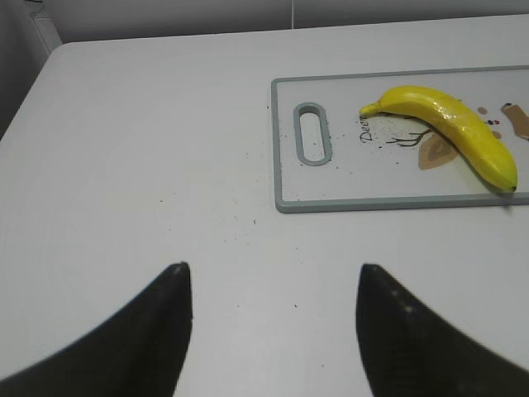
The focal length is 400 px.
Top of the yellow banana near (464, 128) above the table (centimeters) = 3.8
